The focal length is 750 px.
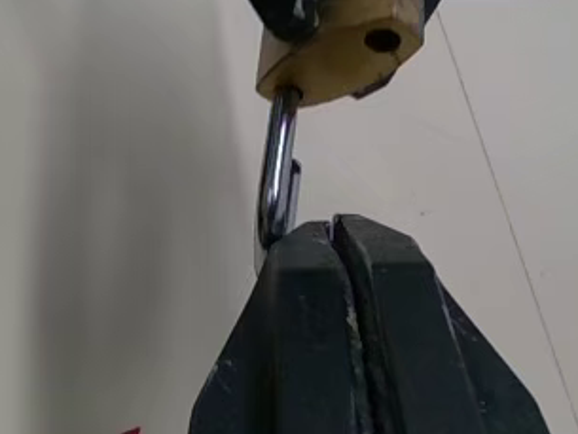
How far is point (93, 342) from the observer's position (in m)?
0.22

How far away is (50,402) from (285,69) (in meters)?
0.13

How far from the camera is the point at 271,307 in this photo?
0.07 metres

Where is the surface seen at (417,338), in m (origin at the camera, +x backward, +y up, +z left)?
(-0.069, -0.011, -0.012)

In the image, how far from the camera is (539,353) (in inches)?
14.86

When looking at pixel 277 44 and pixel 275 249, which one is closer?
pixel 275 249

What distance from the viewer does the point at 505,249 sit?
413 millimetres

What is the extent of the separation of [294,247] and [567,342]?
1.176ft

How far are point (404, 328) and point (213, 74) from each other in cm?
26.9

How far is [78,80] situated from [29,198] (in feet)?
0.20

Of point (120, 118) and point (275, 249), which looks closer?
point (275, 249)

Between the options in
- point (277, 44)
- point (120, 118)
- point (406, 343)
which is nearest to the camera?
point (406, 343)

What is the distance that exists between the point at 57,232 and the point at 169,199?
50 mm

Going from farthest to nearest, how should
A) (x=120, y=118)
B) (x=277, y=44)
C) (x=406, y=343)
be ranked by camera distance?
(x=120, y=118) → (x=277, y=44) → (x=406, y=343)

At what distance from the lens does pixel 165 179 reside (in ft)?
0.90

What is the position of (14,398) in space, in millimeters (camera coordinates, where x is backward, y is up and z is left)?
(-193, -47, 71)

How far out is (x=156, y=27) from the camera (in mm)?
317

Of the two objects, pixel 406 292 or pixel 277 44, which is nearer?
pixel 406 292

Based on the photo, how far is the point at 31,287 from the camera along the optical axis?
214 millimetres

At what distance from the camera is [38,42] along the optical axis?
10.55 inches

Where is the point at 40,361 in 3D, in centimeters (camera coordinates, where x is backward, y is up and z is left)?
(-20.4, -3.9, 6.8)

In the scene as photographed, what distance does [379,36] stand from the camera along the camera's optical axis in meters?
0.10

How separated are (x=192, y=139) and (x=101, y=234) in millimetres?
69
